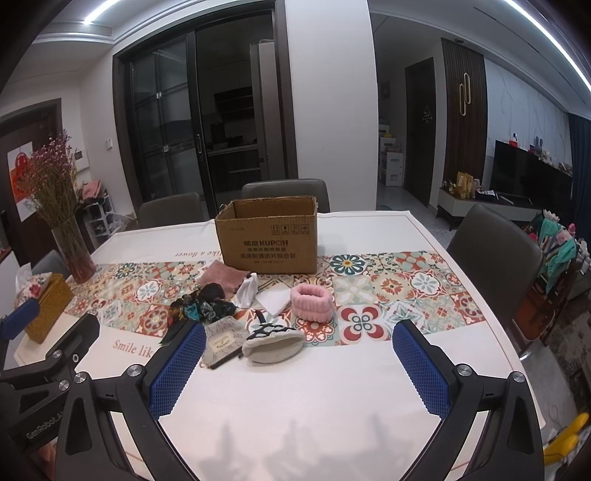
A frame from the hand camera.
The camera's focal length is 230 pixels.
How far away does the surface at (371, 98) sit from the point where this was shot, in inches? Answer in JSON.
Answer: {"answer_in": 49.2}
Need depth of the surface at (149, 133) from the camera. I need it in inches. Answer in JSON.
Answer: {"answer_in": 57.4}
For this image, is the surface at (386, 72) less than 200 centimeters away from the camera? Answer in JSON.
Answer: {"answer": false}
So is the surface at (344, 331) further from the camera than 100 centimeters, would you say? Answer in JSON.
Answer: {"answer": false}
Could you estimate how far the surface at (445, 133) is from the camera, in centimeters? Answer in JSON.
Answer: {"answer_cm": 197.5}
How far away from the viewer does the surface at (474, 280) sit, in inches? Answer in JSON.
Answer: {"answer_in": 21.5}
